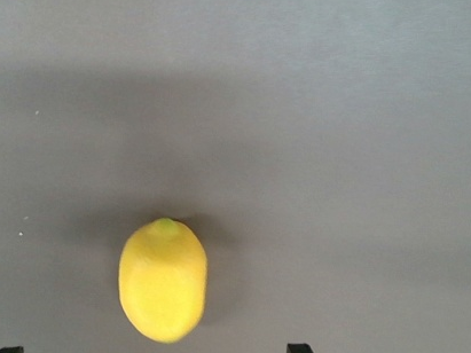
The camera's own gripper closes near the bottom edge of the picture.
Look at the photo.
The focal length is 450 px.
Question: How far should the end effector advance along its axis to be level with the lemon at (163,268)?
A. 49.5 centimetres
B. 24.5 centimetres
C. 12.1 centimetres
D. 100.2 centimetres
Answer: C

